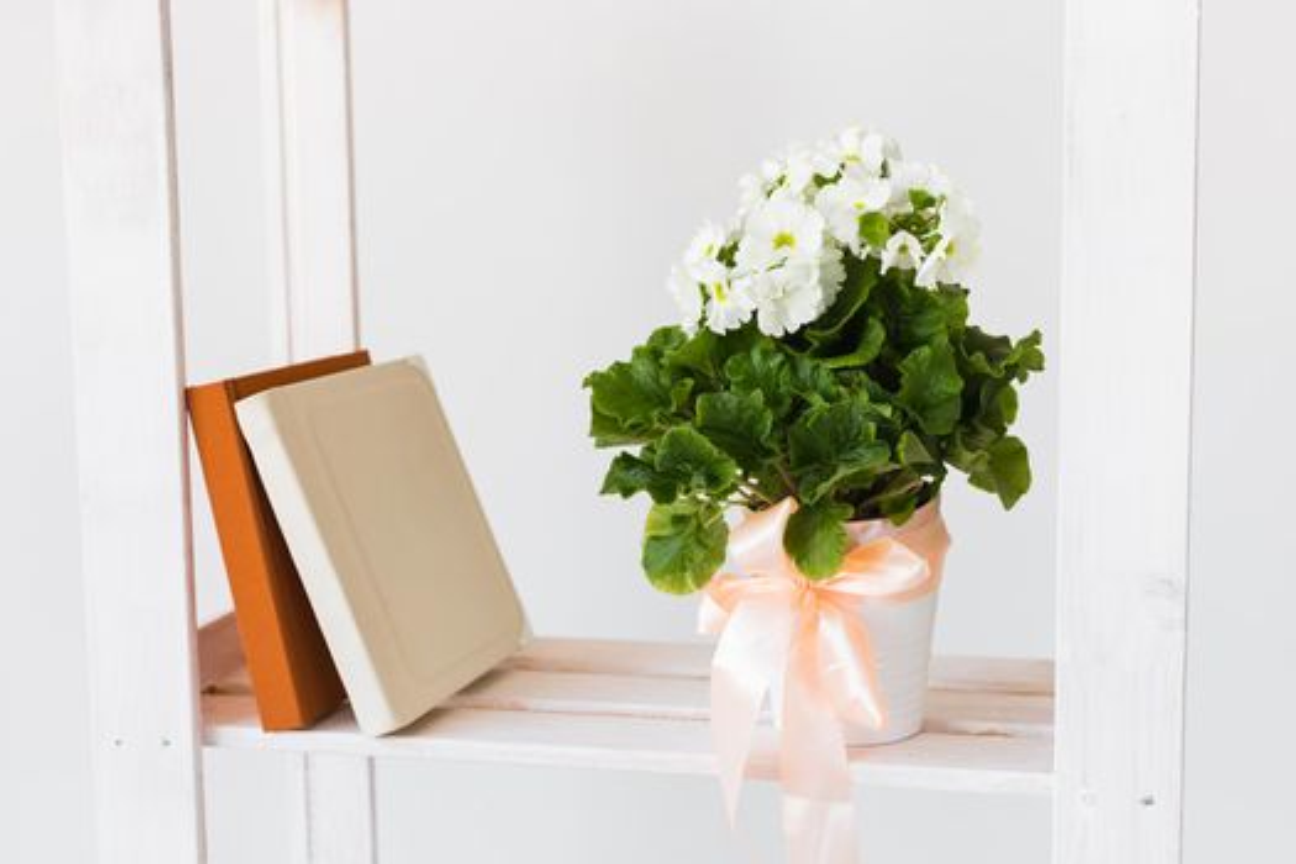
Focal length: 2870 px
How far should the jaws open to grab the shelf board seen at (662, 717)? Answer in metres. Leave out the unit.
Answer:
0.07
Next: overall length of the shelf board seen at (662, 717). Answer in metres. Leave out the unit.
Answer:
0.47
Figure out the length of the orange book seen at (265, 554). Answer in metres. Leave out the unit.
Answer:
0.19
